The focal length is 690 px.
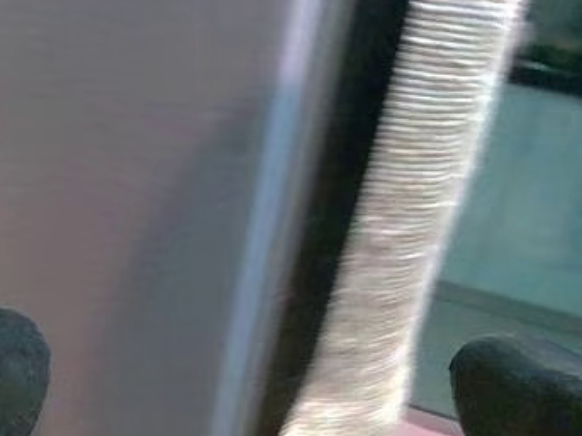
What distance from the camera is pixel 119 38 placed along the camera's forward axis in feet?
0.549

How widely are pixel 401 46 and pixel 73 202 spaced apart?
0.092 metres

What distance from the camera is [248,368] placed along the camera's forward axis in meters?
0.192

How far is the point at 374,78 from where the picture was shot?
0.528 feet

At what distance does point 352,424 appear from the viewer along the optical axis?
7.69 inches

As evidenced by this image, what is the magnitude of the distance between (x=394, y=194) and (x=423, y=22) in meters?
0.038

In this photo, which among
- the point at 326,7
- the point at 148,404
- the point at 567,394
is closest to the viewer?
the point at 567,394

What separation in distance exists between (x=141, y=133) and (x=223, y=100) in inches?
0.91

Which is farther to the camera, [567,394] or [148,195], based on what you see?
[148,195]

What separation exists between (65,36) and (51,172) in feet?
0.117

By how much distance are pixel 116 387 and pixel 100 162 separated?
0.071m

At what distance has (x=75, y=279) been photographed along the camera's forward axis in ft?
0.633

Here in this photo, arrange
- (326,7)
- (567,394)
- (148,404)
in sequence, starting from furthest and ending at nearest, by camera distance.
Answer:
(148,404), (326,7), (567,394)

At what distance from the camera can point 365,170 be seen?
0.170 meters

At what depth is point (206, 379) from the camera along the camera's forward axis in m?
0.196

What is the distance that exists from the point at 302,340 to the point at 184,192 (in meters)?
0.050

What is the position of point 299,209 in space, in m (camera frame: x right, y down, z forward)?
(0.002, -0.002, 0.174)

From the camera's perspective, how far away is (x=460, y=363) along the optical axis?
102 millimetres

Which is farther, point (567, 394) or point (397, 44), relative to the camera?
point (397, 44)

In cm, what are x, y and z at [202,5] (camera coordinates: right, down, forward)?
(-2.0, -4.8, 16.2)

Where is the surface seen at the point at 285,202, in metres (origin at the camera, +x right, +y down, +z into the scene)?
(-0.002, -0.003, 0.174)

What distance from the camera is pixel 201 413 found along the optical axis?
0.201m

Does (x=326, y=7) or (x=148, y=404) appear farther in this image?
(x=148, y=404)
